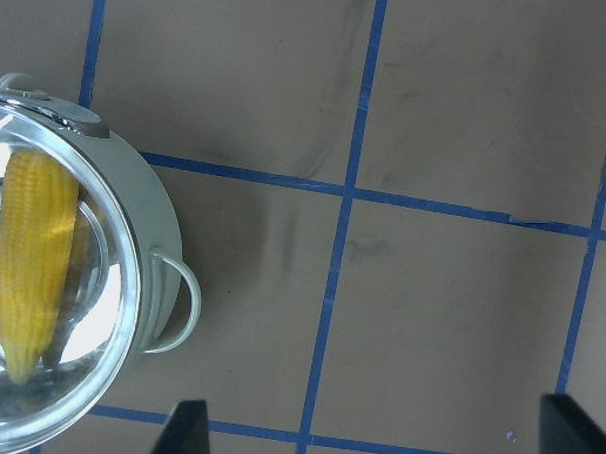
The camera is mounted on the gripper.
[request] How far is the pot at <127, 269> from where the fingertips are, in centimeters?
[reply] About 25.7 centimeters straight-line.
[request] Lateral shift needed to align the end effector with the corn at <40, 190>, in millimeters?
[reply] Roughly 221 millimeters to the left.
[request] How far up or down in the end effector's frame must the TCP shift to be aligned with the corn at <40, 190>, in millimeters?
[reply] You'd move 49 millimeters up.
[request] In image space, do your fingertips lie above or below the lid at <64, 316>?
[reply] The fingertips appear below the lid at <64, 316> in the picture.
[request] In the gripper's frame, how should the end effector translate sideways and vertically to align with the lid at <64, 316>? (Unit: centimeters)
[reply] Move 21.7 centimeters to the left and 4.9 centimeters down.
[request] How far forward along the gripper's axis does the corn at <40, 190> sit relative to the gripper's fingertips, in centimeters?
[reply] About 23.7 centimeters along the axis.
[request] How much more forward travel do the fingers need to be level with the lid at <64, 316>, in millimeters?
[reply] 254 millimeters from the fingertips.
